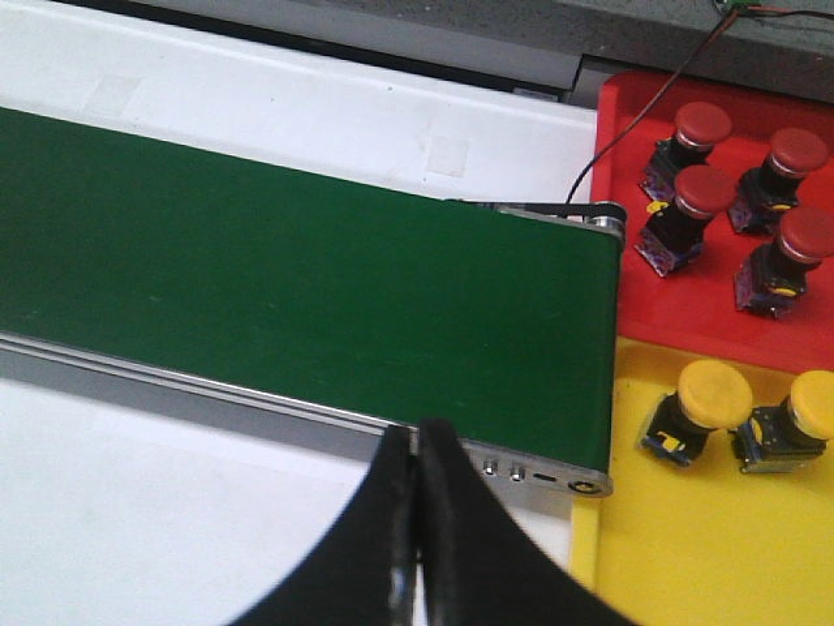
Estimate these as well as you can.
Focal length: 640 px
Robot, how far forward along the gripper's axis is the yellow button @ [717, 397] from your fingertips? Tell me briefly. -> Estimated 19.3 centimetres.
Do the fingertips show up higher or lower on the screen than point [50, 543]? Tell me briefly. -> The fingertips are higher in the picture.
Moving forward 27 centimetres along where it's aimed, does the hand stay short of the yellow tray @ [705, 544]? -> no
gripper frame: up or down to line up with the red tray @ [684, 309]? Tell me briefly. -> Move down.
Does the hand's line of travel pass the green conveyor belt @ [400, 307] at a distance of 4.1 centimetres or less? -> no
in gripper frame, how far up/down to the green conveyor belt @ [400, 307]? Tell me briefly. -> Go 5.9 centimetres down.
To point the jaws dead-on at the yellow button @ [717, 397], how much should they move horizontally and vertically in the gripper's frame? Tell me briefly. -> It's 15.0 centimetres right and 9.1 centimetres down.
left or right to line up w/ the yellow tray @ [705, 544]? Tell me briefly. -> Right, that's it.
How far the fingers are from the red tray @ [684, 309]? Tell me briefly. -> roughly 37.9 centimetres
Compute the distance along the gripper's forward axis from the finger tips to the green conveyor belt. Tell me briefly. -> 23.5 centimetres from the fingertips.
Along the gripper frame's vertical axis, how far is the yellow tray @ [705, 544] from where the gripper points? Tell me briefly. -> Go 18.6 centimetres down.
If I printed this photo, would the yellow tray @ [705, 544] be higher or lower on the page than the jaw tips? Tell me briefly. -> The yellow tray @ [705, 544] is lower in the photo.
